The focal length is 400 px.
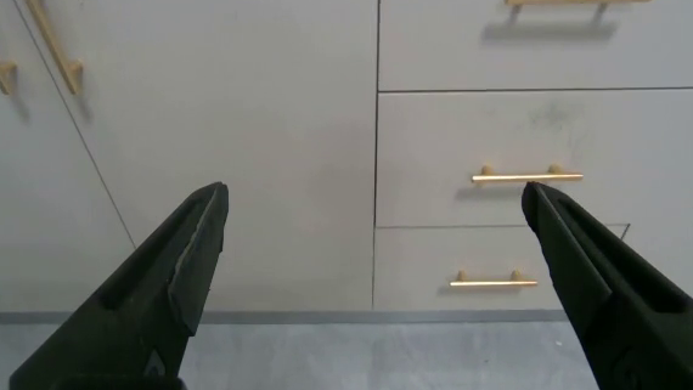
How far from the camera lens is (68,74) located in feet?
1.482

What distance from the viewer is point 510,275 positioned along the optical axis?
0.650m

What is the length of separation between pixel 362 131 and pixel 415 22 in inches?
5.44

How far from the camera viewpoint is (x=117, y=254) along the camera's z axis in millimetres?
656

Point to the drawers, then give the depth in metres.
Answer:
(545,154), 0.514 metres

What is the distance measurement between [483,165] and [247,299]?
1.508 feet

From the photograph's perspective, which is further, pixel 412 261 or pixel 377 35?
pixel 412 261

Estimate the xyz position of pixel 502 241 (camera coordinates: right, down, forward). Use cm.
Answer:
(24.0, 7.1, 60.4)

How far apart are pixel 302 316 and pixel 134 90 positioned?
20.11 inches

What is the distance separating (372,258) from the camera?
0.626 meters

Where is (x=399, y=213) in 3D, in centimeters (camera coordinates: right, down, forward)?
(7.7, 2.7, 57.0)

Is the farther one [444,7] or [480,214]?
[480,214]

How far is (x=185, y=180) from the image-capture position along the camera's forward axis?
55.3 centimetres

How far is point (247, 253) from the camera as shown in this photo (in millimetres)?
634

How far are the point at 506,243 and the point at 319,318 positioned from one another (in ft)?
1.286

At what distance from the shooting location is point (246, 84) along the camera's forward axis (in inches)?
18.30

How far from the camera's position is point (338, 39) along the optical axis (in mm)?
431

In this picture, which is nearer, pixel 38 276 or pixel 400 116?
pixel 400 116
